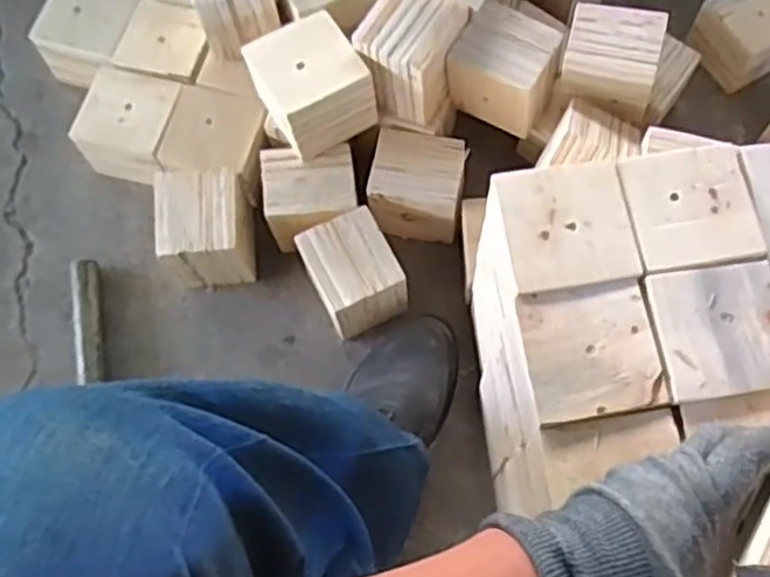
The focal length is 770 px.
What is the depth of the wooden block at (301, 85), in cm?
76.8
